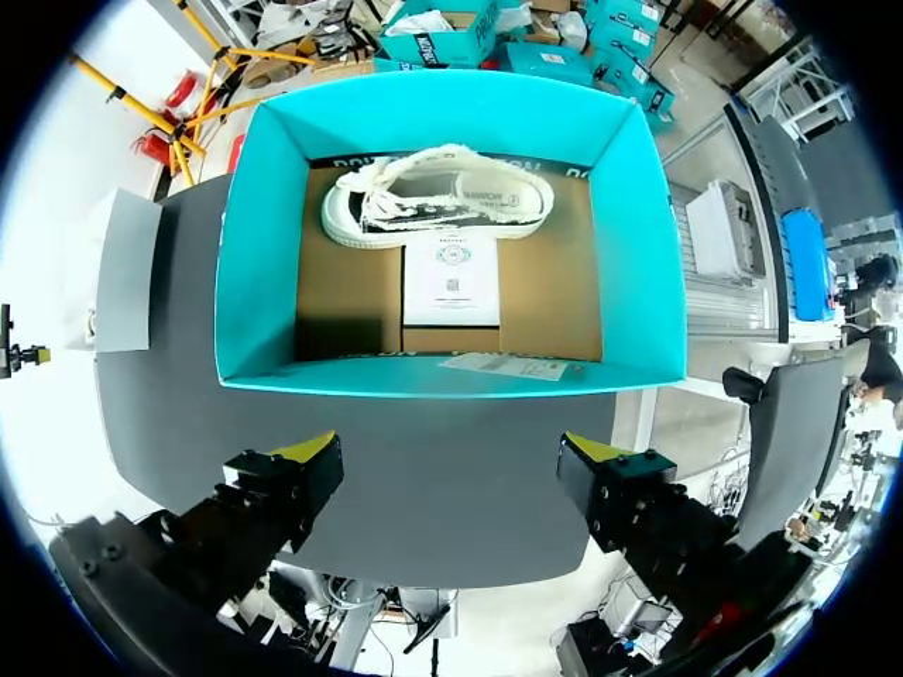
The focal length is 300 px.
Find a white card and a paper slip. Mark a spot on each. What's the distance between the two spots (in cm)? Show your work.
White card: pixel (452, 275), depth ≈ 34.9 cm
Paper slip: pixel (508, 366), depth ≈ 26.2 cm
Difference across the image ≈ 11.1 cm
Depth difference = 34.9 - 26.2 = 8.7 cm
Total distance = sqrt(difference across the image^2 + depth difference^2) = sqrt(11.1^2 + 8.7^2) = 14.1 cm
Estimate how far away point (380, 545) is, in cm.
35.3
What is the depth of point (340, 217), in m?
0.292
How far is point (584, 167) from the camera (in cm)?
31.6
